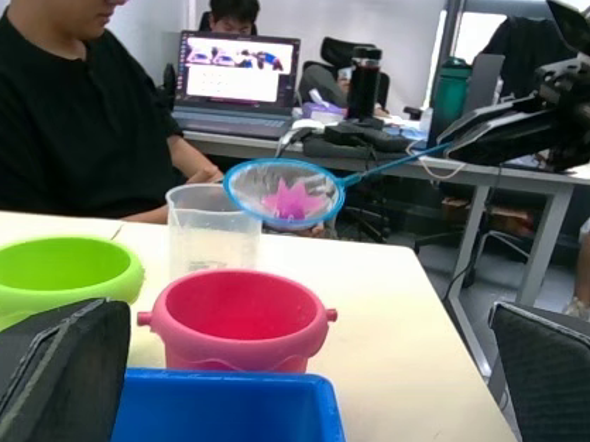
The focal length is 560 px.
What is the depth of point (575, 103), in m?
0.336
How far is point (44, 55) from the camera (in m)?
0.868
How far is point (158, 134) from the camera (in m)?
1.023
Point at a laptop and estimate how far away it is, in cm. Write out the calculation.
Position in the image: (235, 79)
Endpoints: (176, 79), (296, 90)
Size in the image = √((296 - 176)² + (90 - 79)²) = 121 px
Actual size ≈ 30.0 cm
Distance from the camera = focal length × actual size / size in the image = 560 × 30.0 / 121 = 138.8 cm
